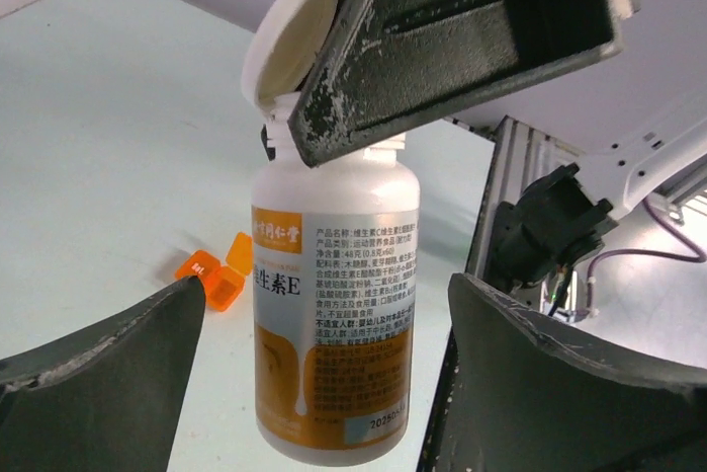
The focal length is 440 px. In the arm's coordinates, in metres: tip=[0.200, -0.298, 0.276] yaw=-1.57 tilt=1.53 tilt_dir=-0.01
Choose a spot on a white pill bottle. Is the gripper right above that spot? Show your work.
White pill bottle: at (337, 209)
Where the gripper would land: (325, 285)
Gap right in the picture: about -0.007 m (measured parallel to the ground, though from here the point appears right of the landing spot)
Gap up in the picture: about -0.006 m (measured parallel to the ground, though from here the point appears above the landing spot)
Picture right, in the arm's axes = (cos(yaw), sin(yaw)) = (cos(-1.57), sin(-1.57)) = (0.001, -1.000)
Picture up, in the arm's axes = (-sin(yaw), cos(yaw)) = (1.000, 0.001)
Move = gap right * picture right + gap up * picture up = -0.007 * (0.001, -1.000) + (-0.006) * (1.000, 0.001) = (-0.006, 0.007) m
New position = tip + move = (0.200, -0.298) + (-0.006, 0.007) = (0.194, -0.291) m
Distance to move = sqrt((-0.006)^2 + 0.007^2) = 0.009 m
Lined up (within 0.02 m)? 0.009 < 0.02, so yes
